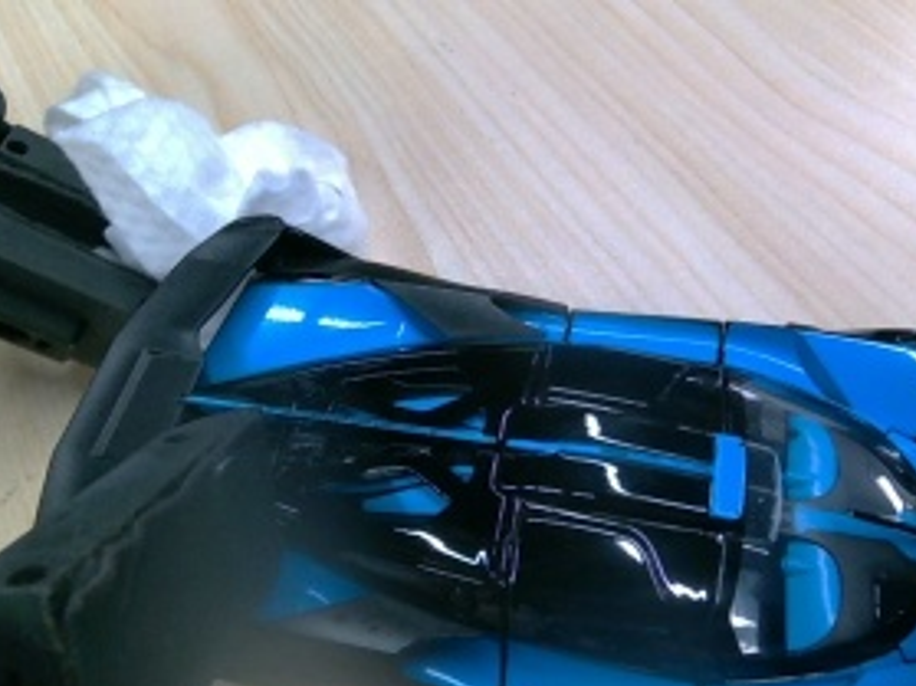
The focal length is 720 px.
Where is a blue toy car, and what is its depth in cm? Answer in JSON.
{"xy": [625, 510], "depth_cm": 8.8}
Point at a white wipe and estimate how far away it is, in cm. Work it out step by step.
Location: (178, 178)
Edge pixels: (75, 159), (362, 241)
Size in the image = √((362 − 75)² + (241 − 159)²) = 298 px
Real size ≈ 5.3 cm
Distance = focal length × real size ÷ size in the image = 720 × 5.3 ÷ 298 = 12.8 cm
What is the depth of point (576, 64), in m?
0.186
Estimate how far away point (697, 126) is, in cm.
17.2
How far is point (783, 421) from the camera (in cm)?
10.3
